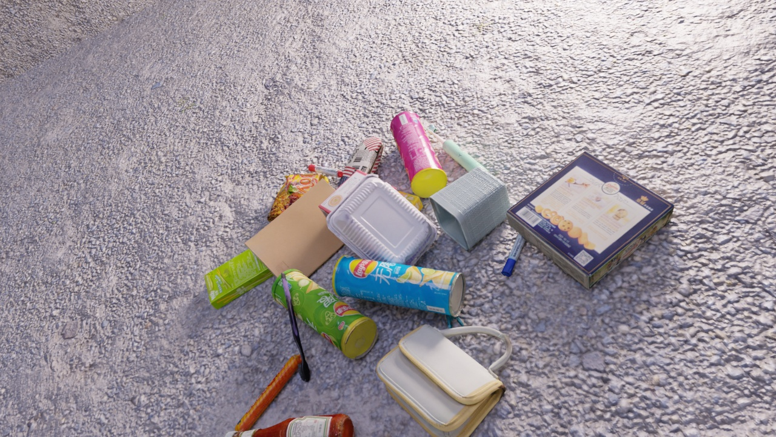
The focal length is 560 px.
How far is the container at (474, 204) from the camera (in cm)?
97.6
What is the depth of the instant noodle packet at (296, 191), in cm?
120.8
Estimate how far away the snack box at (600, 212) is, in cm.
89.0
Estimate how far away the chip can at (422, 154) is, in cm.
113.7
